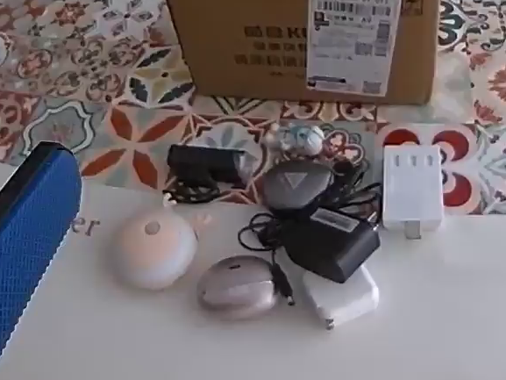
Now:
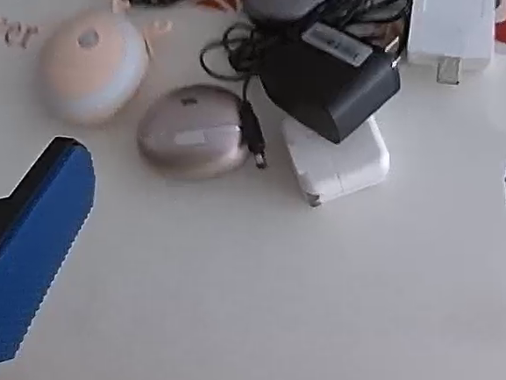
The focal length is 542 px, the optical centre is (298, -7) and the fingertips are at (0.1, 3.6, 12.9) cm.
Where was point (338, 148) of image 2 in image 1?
[343, 287]
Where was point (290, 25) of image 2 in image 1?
[299, 211]
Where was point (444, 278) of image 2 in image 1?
[428, 368]
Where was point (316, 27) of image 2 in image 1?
[318, 211]
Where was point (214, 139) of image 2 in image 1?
[255, 290]
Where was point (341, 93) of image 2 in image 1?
[341, 250]
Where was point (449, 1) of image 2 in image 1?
[409, 184]
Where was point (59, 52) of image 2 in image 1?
[127, 238]
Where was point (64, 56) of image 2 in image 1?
[132, 241]
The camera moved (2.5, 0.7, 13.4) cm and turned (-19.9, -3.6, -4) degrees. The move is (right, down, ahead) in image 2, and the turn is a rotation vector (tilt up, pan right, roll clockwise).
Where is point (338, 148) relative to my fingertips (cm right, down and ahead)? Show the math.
In image 1: (343, 287)
Lens distortion: too large to triangulate
Depth ≈ 24.6 cm
Right of the camera ≈ 1.9 cm
Down from the camera ≈ 7.2 cm
From the fingertips = (right, down, depth) − fingertips = (1.9, 7.2, 24.6) − (0.1, 3.6, 12.9) = (1.8, 3.6, 11.7) cm
Would closing now pinch that exact spot? no
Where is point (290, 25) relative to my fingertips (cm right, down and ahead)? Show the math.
In image 1: (299, 211)
Lens distortion: noticeable, but triangulation still works here
With the camera's turn undone = (299, 211) rotated by (19.9, 3.6, 4) degrees = (324, 13)
Shift in x = 324 − 290 = 34 px
Pixels from centre = 324 − 298 = 26 px
Depth = (focal length × move right − pixels from centre × move ahead) / shift = (542 × 2.5 − 26 × 13.4) / 34 = (1355 − 348.4) / 34 = 1006.6 / 34 = 29.6 cm
Right of the camera = (x − centre x) × depth / focal length = (290 − 298) × 29.6 / 542 = -0.4 cm
Down from the camera = (y − centre y) × depth / focal length = (25 − (-7)) × 29.6 / 542 = 1.7 cm
From the fingertips = (right, down, depth) − fingertips = (-0.4, 1.7, 29.6) − (0.1, 3.6, 12.9) = (-0.5, -1.9, 16.7) cm
Would closing now pinch that exact spot? no
